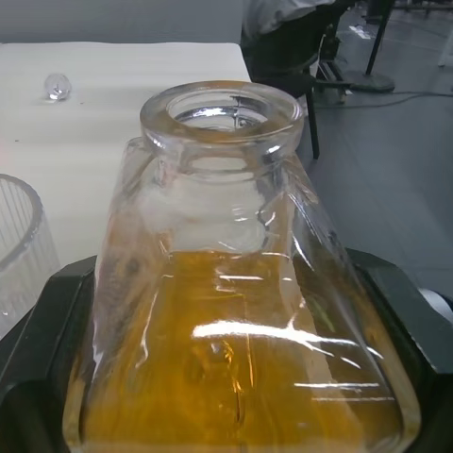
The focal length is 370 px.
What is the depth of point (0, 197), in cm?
15.4
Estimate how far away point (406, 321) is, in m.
0.061
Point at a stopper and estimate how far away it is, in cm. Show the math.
Pixel: (55, 88)
Edge pixels: (44, 87), (71, 87)
Apparent span = 71 - 44 = 27 px
Real span ~ 3.1 cm
Distance from the camera = focal length * real span / apparent span = 370 * 3.1 / 27 = 42.5 cm
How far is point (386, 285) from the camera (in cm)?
6.8
